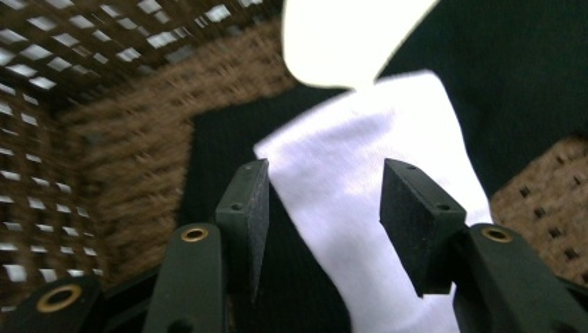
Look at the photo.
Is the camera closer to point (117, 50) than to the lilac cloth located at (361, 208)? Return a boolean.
false
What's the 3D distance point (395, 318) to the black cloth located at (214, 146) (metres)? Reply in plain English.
roughly 0.106 meters
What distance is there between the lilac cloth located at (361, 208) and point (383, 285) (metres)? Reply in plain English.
0.034 meters
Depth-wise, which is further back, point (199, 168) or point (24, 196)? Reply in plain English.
That would be point (199, 168).
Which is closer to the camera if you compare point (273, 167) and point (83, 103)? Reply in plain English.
That's point (273, 167).
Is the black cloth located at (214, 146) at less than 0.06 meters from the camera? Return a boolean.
false
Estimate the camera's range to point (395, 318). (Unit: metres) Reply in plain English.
Point (395, 318) sits about 0.121 meters away.
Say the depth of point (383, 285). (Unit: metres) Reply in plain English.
Point (383, 285) sits about 0.123 meters away.
